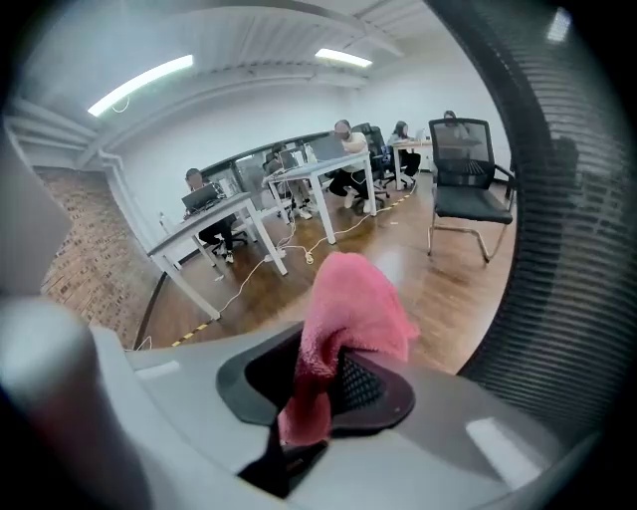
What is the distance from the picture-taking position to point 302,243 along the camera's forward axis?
5.624 ft

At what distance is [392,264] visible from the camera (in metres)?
1.07

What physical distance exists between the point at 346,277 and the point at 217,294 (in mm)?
1709

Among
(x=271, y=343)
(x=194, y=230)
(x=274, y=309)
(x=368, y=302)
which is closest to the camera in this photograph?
(x=271, y=343)

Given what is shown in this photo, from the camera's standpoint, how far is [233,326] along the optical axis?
0.99 m

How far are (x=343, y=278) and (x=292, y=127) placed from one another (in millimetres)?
3769

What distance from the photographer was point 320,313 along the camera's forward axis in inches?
3.40

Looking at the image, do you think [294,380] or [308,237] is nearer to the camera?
[294,380]

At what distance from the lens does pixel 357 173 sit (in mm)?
1584

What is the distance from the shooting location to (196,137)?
1.83 metres

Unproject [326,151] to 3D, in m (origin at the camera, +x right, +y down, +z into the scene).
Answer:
(0.078, -1.012, 1.371)

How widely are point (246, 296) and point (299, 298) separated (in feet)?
1.74

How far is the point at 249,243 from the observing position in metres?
2.15

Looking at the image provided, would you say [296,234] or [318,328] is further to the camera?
[296,234]

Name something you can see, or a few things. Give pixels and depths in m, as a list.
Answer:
- pink cloth (348, 300): 0.091 m

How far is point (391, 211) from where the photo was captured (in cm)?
174.5

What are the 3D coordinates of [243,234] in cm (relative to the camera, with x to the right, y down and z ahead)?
(-131.2, -28.6, 243.0)

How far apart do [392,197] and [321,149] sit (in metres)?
1.32
